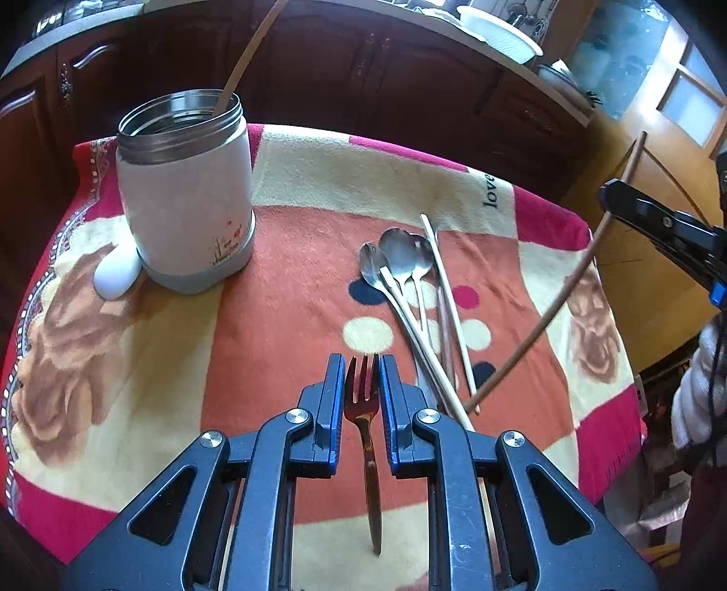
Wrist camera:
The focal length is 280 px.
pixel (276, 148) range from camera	25 cm
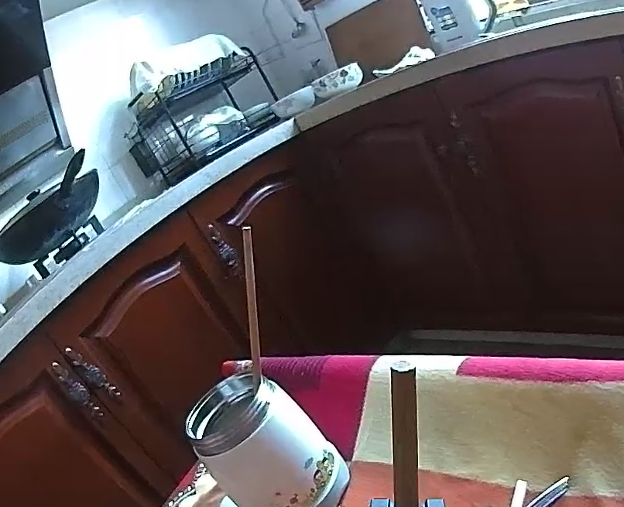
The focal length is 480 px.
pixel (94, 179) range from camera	110 cm
